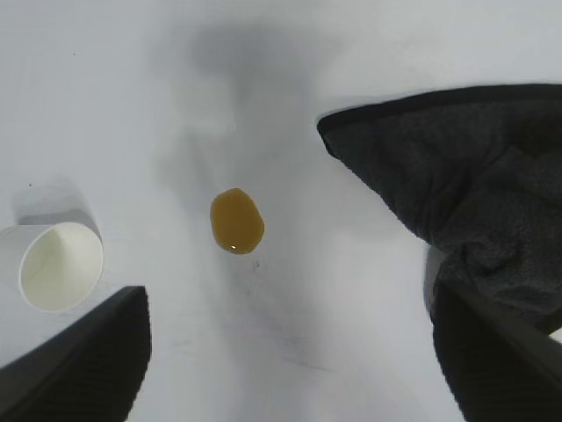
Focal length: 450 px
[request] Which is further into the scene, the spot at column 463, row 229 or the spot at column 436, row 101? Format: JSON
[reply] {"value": "spot at column 436, row 101"}
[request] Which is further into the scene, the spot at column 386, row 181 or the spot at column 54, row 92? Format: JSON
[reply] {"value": "spot at column 54, row 92"}
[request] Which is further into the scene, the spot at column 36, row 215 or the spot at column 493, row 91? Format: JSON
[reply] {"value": "spot at column 36, row 215"}
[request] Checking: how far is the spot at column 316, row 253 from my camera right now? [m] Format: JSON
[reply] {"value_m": 0.276}
